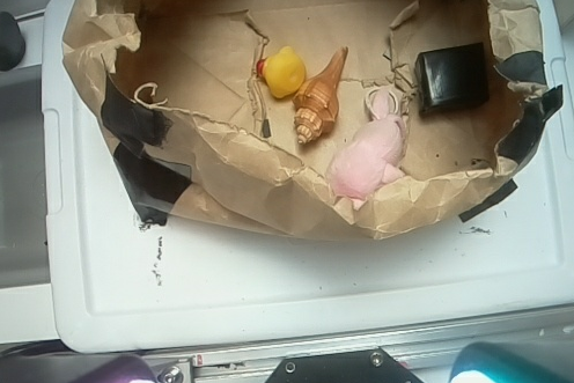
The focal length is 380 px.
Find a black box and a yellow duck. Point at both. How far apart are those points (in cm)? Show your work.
Black box: pixel (454, 76), depth: about 26.5 cm
Yellow duck: pixel (284, 72), depth: about 27.7 cm
Offset in the image plane: about 12.1 cm
Depth offset = 27.7 - 26.5 = 1.2 cm
Straight-line distance = sqrt(offset in the image plane^2 + depth offset^2) = sqrt(12.1^2 + 1.2^2) = 12.2 cm
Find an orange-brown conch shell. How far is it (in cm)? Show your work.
Location: (321, 97)
Edge pixels: (298, 92), (336, 97)
Apparent size = sqrt((336 - 298)^2 + (97 - 92)^2) = 38 px
Physical size: about 2.9 cm
Distance = focal length * physical size / apparent size = 380 * 2.9 / 38 = 29.0 cm
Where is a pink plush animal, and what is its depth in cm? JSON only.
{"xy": [367, 157], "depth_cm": 25.5}
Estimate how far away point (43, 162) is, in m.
0.320
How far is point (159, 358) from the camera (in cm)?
29.4
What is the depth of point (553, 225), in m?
0.290
